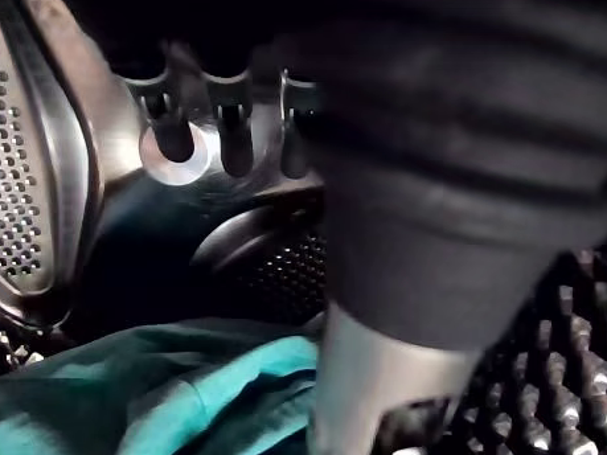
depth to the spot at (329, 191):
7.3 cm
viewer distance to the spot at (541, 237):
6.8 cm
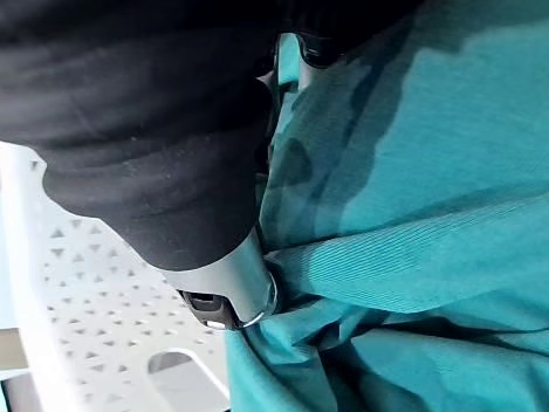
depth to the spot at (381, 213):
8.7 cm
viewer distance to the garment seen at (458, 218):
8.0 cm
